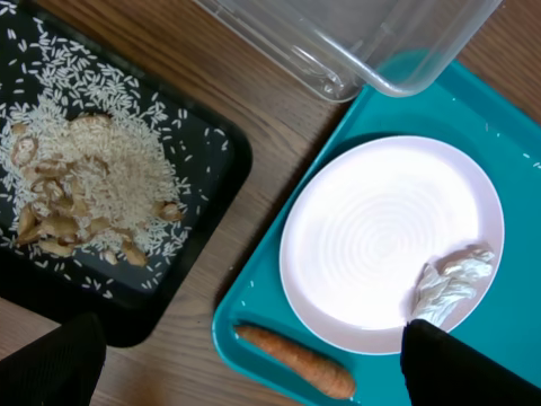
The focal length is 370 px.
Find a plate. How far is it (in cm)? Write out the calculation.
Position in the image: (397, 206)
Edges: (284, 288), (498, 199)
Size in pixels = √((498 - 284)² + (288 - 199)²) = 232 px
Real size ≈ 18.8 cm
Distance = focal length · real size / size in pixels = 370 · 18.8 / 232 = 30.0 cm
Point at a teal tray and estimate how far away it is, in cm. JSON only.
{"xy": [540, 325], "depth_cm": 34.7}
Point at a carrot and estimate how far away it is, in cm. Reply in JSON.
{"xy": [322, 372], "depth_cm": 31.5}
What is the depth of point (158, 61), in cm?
26.3
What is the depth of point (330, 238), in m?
0.298
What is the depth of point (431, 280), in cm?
30.3
